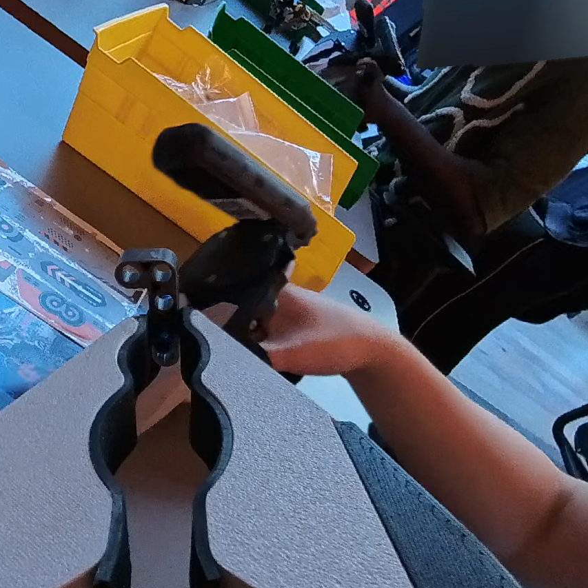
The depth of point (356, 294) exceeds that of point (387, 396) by 12.1 inches.
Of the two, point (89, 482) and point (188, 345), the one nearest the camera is point (89, 482).
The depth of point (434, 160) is 45.1 inches.
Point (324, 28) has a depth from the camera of 59.0 inches.
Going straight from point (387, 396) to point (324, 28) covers 50.8 inches.
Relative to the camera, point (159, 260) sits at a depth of 5.3 inches.
